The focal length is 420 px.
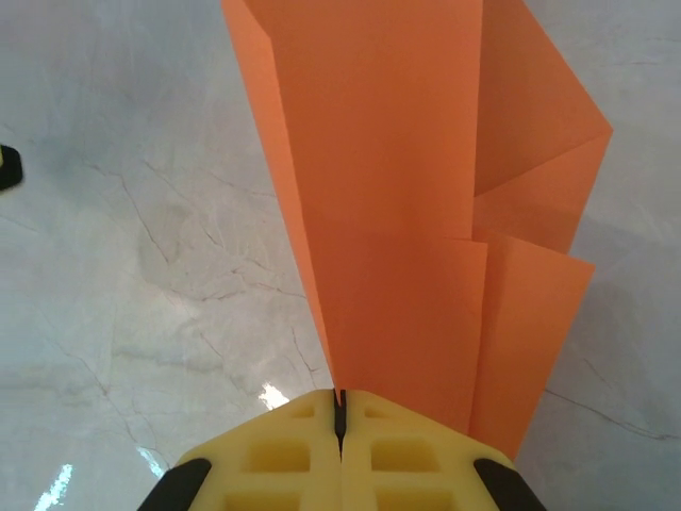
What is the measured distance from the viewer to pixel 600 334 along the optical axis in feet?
0.340

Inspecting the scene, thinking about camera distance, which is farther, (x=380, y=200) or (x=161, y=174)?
(x=161, y=174)

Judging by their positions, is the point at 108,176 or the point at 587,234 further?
the point at 108,176

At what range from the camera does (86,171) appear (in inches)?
8.61

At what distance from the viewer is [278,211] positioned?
0.511ft

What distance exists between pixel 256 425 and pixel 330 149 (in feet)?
0.209

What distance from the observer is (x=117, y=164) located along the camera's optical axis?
0.207 meters

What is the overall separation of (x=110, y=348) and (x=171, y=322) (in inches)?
1.63

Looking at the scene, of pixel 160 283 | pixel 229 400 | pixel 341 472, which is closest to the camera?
pixel 341 472

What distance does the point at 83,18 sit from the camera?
0.242 m

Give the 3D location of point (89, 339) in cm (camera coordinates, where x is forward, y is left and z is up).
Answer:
(19.8, 11.7, -3.9)

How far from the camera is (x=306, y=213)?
0.100 metres

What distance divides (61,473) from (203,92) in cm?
18.8

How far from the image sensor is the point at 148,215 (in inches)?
7.49

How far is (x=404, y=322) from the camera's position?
10.4 cm

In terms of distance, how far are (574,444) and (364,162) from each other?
87 mm

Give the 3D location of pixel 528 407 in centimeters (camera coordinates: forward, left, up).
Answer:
(10.6, -4.9, -3.8)
